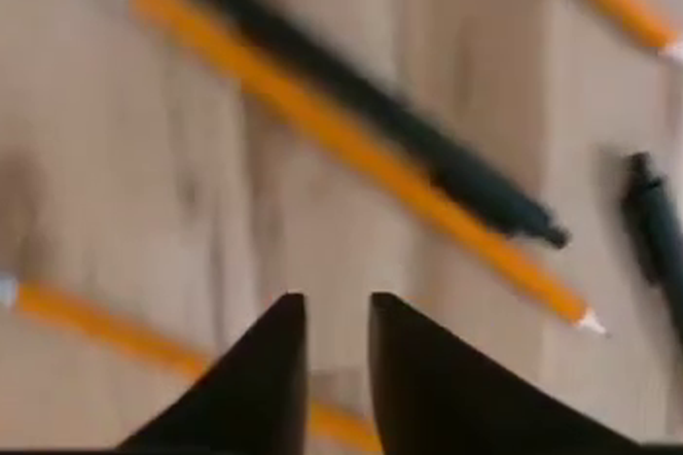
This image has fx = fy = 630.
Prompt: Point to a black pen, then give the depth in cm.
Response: (353,82), 16.9 cm

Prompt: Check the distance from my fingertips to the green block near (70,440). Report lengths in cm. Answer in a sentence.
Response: No green block in view, so I can't say.

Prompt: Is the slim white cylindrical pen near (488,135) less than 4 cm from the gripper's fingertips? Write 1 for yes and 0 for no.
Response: I'd need a view that shows the slim white cylindrical pen, and this one doesn't.

